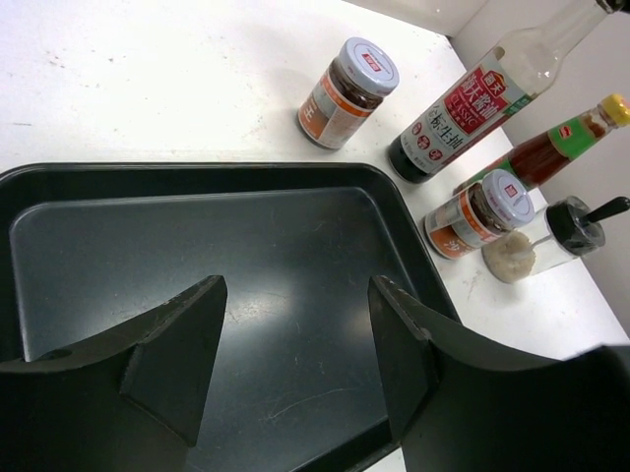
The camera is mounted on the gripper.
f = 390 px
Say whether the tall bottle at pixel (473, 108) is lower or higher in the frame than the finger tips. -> Higher.
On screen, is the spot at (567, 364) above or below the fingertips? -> Below.
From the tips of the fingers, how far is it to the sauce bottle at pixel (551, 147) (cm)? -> 38.5 centimeters.
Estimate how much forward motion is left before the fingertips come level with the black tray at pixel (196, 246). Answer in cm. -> 9.7 centimeters.
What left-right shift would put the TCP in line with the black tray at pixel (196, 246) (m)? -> 0.078 meters to the left.
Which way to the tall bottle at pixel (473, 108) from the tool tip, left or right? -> Right.
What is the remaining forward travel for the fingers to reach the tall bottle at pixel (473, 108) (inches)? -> 10.0 inches.
